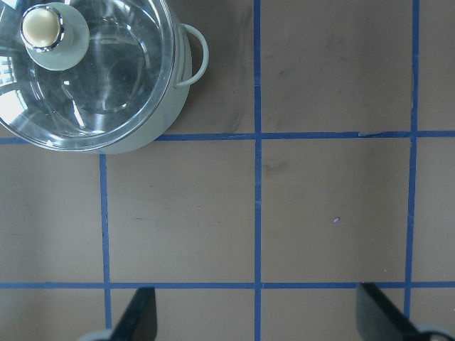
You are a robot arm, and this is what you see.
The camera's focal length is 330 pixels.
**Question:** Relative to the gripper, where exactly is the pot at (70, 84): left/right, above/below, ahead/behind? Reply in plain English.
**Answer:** The pot is 21.9 cm to the left, 14.4 cm up and 28.0 cm forward.

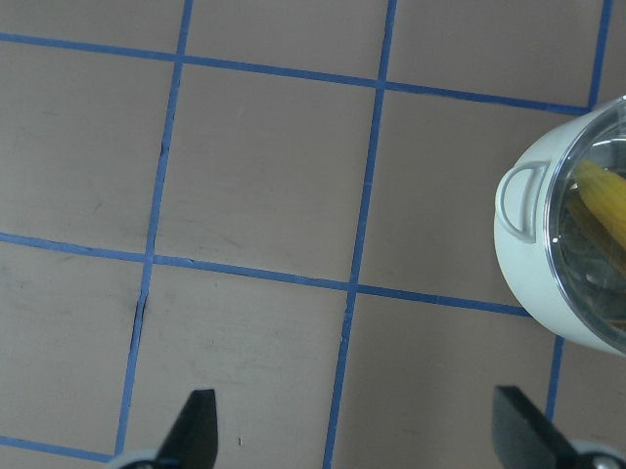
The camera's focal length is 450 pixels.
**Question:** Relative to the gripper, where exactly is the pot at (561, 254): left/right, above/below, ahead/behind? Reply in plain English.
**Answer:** The pot is 19.9 cm to the right, 1.7 cm up and 23.1 cm forward.

